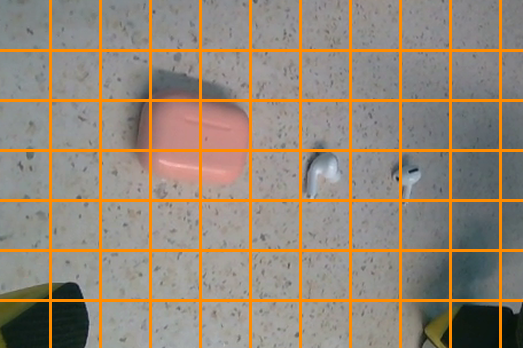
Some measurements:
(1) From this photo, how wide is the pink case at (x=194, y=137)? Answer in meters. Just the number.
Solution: 0.058
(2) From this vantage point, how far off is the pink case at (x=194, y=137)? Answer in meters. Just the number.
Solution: 0.222
